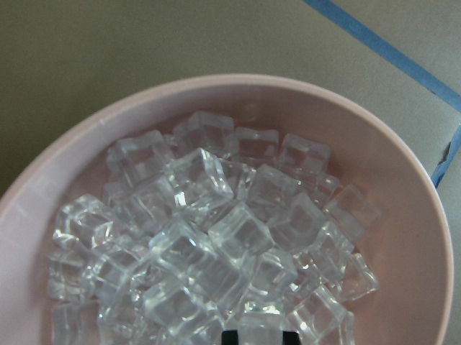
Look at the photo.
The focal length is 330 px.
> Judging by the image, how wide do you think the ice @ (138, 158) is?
0.8 in.
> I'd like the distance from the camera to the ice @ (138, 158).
6.2 in.
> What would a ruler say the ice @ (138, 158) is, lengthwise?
1.1 in.
